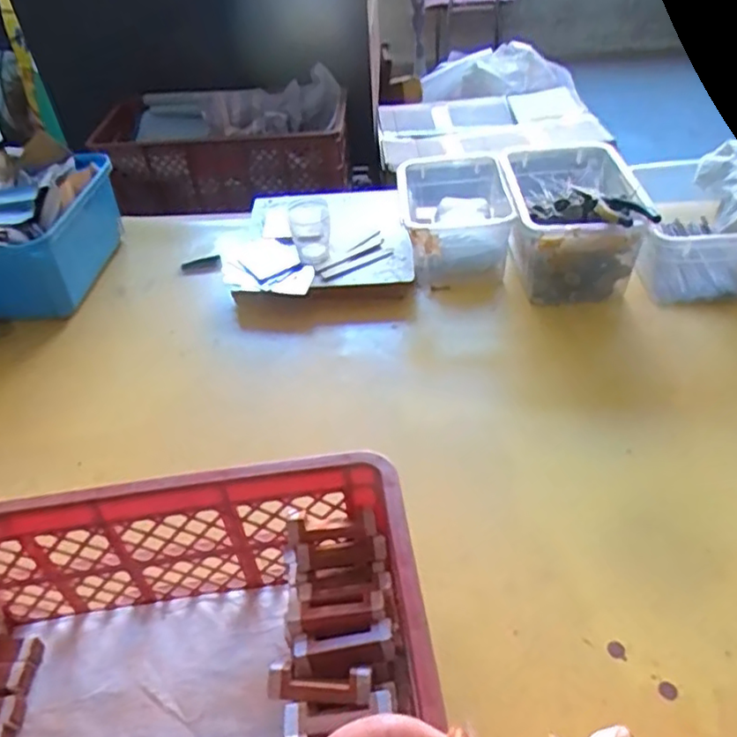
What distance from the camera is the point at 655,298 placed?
93.1cm

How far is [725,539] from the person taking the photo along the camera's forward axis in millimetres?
650

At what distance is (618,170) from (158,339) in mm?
778

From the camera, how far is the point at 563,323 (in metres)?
0.932

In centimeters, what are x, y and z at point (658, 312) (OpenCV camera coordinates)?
(42.2, -8.2, 91.3)

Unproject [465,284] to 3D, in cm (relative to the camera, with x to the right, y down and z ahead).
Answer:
(15.5, -13.5, 100.4)

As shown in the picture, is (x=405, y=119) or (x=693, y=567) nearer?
(x=693, y=567)

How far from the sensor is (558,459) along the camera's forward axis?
2.445ft

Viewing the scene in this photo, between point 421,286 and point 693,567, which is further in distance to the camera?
point 421,286

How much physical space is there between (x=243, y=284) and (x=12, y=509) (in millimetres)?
541

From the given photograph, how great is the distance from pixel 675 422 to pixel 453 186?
560 mm

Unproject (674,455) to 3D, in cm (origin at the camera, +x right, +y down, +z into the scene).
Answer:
(35.8, 10.1, 73.0)

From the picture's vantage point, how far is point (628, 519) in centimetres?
68.0

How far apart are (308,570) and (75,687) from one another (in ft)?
0.809

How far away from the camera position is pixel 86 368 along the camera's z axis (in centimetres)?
91.2

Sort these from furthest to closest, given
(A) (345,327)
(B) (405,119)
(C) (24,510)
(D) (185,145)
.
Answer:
(B) (405,119) → (D) (185,145) → (A) (345,327) → (C) (24,510)

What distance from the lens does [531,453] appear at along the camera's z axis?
2.475 feet

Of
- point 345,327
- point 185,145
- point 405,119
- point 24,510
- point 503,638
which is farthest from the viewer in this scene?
point 405,119

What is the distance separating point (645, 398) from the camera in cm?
80.4

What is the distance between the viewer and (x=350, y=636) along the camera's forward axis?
0.486 m

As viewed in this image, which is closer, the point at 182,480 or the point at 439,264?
the point at 182,480

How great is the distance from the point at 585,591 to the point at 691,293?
0.521 metres

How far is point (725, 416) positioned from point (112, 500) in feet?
2.305
